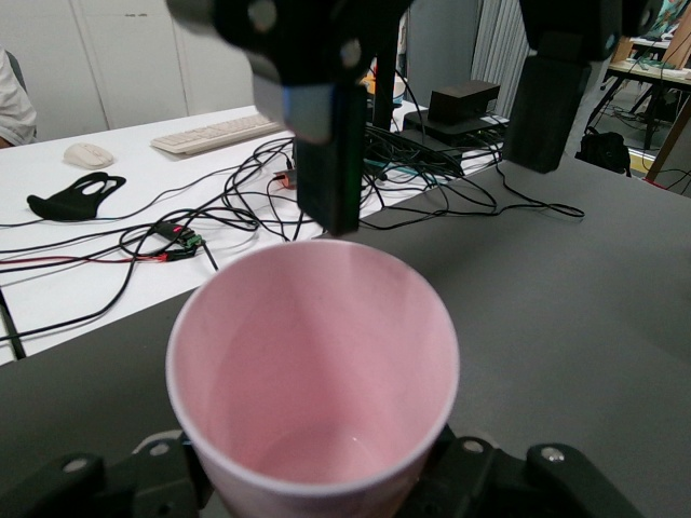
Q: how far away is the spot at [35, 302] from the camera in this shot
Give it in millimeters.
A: ~544 mm
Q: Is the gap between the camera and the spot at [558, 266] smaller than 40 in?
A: yes
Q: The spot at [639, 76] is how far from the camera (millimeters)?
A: ~2052 mm
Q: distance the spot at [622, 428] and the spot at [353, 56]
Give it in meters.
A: ~0.485 m
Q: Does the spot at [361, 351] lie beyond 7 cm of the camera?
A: yes
